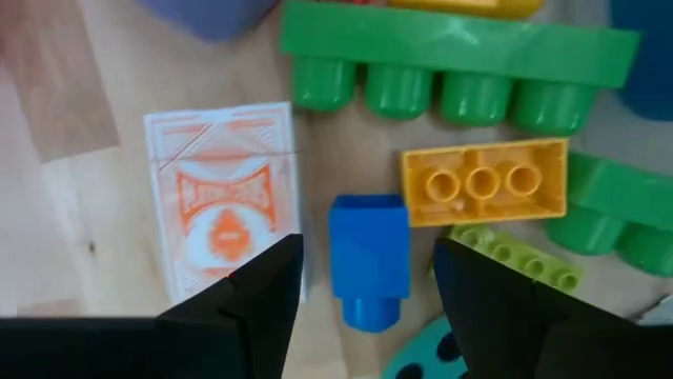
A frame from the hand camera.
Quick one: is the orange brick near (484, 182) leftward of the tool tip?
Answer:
no
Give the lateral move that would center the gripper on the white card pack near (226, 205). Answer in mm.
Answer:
left 60 mm
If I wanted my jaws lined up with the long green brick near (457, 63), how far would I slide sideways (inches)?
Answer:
right 1.3 in
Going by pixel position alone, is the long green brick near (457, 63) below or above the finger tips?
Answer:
above
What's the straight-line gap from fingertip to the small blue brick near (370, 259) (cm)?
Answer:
3.2 cm
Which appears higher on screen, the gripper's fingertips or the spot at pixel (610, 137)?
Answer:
the spot at pixel (610, 137)
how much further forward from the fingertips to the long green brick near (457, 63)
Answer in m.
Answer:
0.038 m
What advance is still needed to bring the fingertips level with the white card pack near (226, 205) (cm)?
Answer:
4.6 cm
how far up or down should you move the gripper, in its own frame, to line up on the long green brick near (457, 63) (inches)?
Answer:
up 2.2 in
